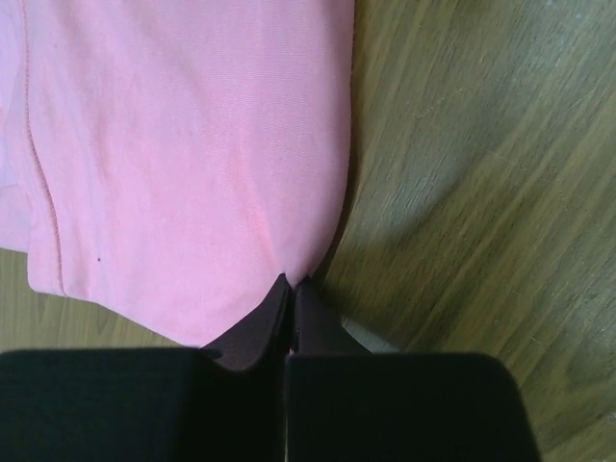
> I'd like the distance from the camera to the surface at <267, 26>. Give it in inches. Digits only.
5.0
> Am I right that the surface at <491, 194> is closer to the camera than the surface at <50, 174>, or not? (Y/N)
Y.
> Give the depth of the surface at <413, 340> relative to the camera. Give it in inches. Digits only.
5.2
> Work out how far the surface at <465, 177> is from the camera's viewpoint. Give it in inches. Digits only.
4.5
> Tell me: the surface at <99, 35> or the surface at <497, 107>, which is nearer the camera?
surface at <497, 107>
